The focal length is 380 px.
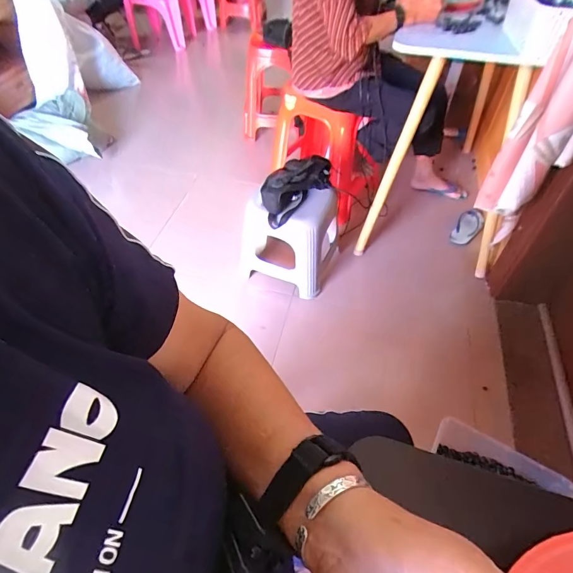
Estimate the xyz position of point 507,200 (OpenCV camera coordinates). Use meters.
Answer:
(0.639, -0.247, 1.113)

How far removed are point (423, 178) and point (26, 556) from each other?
1910 mm

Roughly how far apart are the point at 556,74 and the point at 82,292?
3.544 ft

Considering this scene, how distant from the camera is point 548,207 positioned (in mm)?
1128

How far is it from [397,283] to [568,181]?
700 mm

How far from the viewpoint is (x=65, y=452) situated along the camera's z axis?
0.169m

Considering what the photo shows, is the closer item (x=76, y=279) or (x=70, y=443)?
(x=70, y=443)

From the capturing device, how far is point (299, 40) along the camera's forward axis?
4.236ft

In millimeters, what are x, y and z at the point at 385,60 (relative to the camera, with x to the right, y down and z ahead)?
(330, -751, 1277)

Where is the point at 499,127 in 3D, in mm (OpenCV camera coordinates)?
(923, -690, 1667)

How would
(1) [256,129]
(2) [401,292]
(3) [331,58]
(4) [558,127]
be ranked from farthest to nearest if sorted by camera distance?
(1) [256,129], (2) [401,292], (3) [331,58], (4) [558,127]

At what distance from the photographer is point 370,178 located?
1679 mm

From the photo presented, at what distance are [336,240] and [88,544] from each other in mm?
1560

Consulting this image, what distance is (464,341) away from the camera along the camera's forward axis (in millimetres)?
1474

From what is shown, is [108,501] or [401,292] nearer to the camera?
[108,501]

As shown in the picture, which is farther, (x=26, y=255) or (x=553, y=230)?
(x=553, y=230)

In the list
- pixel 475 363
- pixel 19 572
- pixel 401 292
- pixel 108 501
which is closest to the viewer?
pixel 19 572

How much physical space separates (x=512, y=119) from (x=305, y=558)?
1223 millimetres

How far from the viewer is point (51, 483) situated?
162 millimetres

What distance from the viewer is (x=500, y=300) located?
143.5 cm

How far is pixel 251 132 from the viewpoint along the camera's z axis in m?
2.068

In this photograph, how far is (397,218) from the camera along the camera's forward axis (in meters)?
1.707

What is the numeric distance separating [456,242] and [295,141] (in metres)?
0.967
